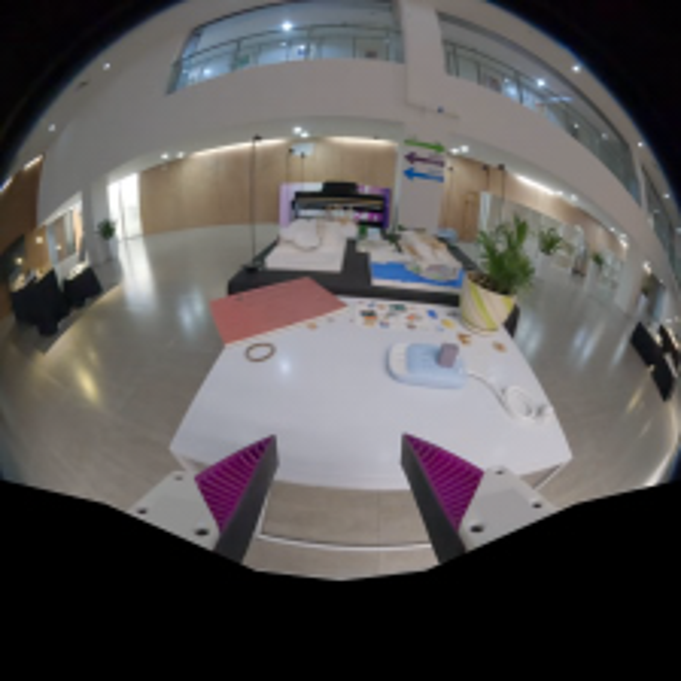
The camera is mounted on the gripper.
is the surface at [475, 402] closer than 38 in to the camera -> Yes
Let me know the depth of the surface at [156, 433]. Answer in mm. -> Around 1216 mm
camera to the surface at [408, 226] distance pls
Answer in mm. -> Around 3651 mm
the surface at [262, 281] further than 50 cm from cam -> Yes
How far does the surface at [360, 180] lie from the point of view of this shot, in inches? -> Around 195.8 in
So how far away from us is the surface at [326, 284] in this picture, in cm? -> Around 100.9 cm
